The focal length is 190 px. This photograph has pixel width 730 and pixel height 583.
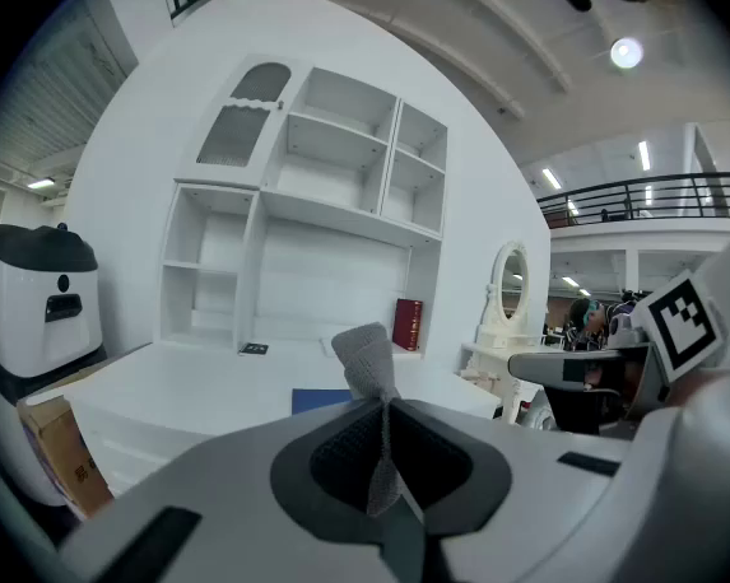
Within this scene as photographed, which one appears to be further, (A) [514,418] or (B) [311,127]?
(A) [514,418]

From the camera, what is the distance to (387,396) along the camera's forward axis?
0.10 metres

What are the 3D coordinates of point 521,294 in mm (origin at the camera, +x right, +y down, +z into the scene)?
(1355, 13, 1369)

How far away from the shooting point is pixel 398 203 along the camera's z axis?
3.148 feet

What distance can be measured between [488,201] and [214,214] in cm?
168.8

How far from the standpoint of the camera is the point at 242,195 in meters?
0.53

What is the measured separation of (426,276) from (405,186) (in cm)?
50.4

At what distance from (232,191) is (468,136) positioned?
5.342 feet

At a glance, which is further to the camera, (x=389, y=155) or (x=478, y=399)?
(x=389, y=155)

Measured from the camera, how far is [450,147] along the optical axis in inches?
30.57

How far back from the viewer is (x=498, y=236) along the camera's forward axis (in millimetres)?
1263

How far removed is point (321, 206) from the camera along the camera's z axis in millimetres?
629

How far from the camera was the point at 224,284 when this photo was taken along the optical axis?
0.73 meters

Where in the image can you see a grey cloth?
[365,355]

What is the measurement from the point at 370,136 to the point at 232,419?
0.93 meters

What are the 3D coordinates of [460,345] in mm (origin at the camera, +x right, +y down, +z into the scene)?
(632, 359, 1154)

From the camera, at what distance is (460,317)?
1.15 meters

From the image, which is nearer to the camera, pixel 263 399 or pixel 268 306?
pixel 263 399
